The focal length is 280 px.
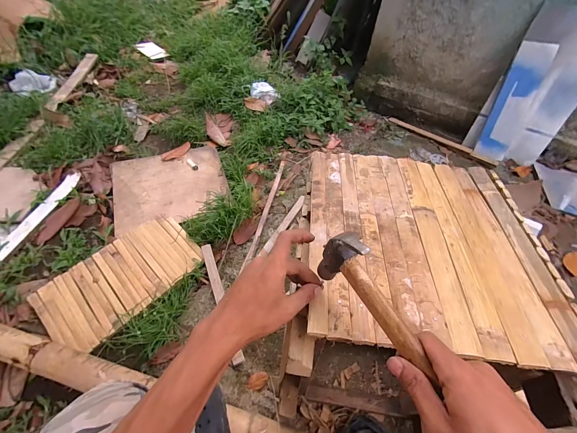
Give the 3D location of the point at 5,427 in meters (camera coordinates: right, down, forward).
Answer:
(-0.683, 0.511, 0.674)

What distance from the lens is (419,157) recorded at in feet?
4.591

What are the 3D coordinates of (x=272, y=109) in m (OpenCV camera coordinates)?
(-0.085, -0.566, 1.479)

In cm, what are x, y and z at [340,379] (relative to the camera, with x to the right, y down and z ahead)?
(14.1, 44.5, 76.4)

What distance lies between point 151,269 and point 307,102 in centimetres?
111.7

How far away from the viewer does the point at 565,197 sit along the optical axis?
1241mm

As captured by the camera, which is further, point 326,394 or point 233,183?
point 233,183

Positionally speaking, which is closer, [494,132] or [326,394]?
[326,394]

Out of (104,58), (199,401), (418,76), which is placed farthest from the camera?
(104,58)

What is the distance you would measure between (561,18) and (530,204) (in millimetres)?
745

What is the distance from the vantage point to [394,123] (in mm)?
1589

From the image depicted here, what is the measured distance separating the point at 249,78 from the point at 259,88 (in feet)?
0.426

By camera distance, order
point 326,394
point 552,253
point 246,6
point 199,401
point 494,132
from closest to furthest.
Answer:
point 199,401 → point 326,394 → point 552,253 → point 494,132 → point 246,6

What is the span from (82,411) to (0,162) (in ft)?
4.950

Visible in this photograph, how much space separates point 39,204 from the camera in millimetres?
1081

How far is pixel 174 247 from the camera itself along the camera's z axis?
3.189ft

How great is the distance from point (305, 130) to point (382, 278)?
113.5 centimetres

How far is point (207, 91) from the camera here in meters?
1.535

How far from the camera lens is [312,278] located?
0.348 meters

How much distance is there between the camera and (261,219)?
1076 millimetres

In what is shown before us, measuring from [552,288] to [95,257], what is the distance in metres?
1.159

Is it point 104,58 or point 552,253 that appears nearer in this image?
point 552,253

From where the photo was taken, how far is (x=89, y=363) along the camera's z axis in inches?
27.19
